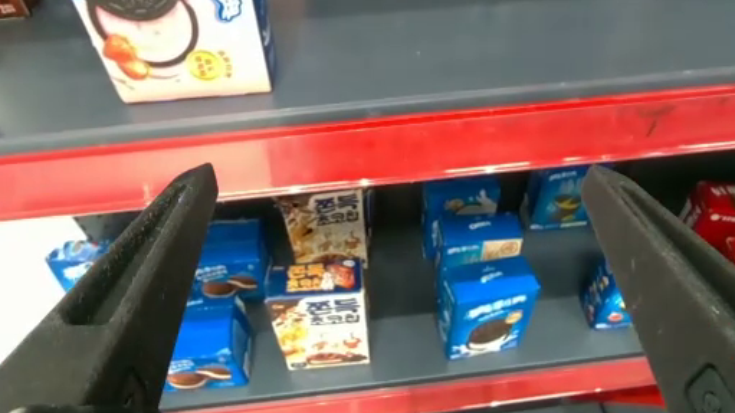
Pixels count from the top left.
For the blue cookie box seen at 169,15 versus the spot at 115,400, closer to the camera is the spot at 115,400.
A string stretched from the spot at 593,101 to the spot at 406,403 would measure 45 centimeters.
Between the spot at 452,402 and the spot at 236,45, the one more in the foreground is the spot at 236,45.
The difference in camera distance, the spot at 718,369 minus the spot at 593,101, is -16 centimeters.
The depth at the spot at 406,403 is 57 centimeters.
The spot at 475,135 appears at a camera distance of 23 centimeters.
